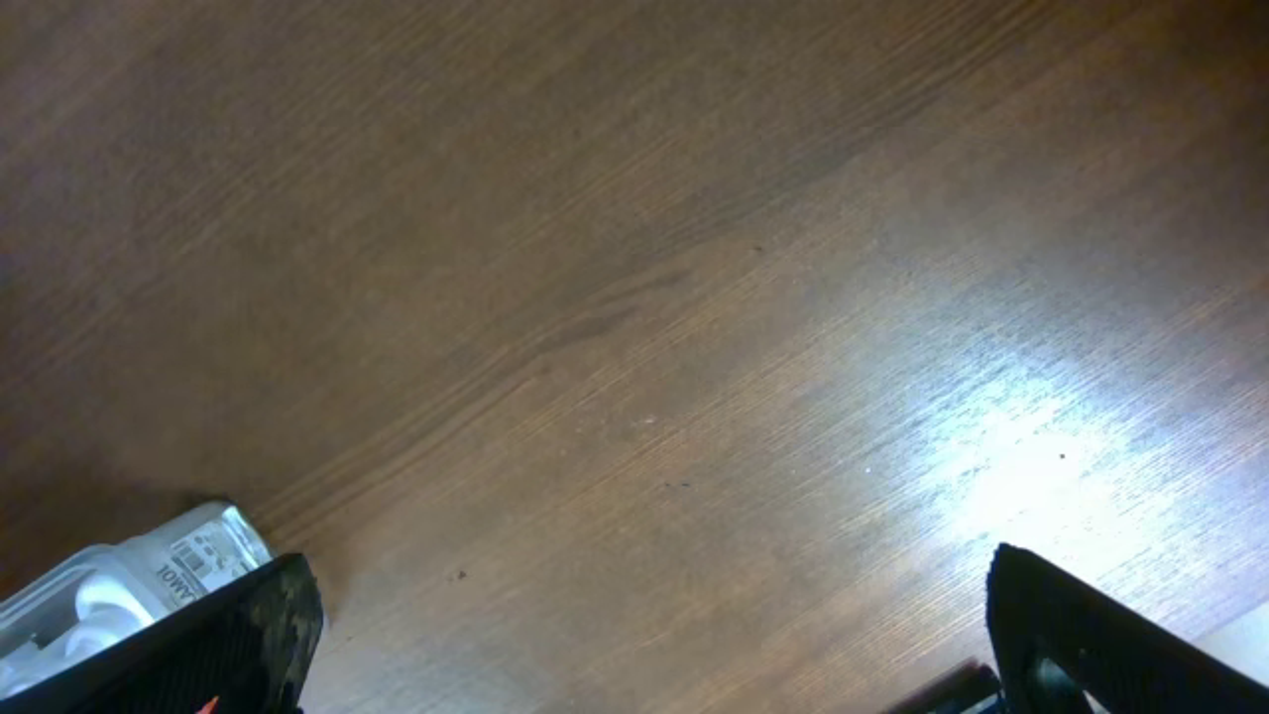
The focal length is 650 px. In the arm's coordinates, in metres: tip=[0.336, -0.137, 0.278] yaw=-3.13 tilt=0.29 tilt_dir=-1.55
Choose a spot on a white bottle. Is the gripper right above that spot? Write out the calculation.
White bottle: pixel (125, 584)
Where the gripper would land: (633, 344)
Gap right in the picture ≈ -0.241 m
Gap up in the picture ≈ -0.104 m
Picture right, in the arm's axes = (cos(yaw), sin(yaw)) = (cos(-3.13), sin(-3.13)) = (-1.000, -0.012)
Picture up, in the arm's axes = (-sin(yaw), cos(yaw)) = (0.012, -1.000)
Move = gap right * picture right + gap up * picture up = -0.241 * (-1.000, -0.012) + (-0.104) * (0.012, -1.000) = (0.240, 0.107) m
Target = tip + move = (0.336, -0.137) + (0.240, 0.107) = (0.576, -0.030) m
Distance to move = sqrt(0.240^2 + 0.107^2) = 0.263 m
Lined up (within 0.02 m)? 0.263 >= 0.02, so no
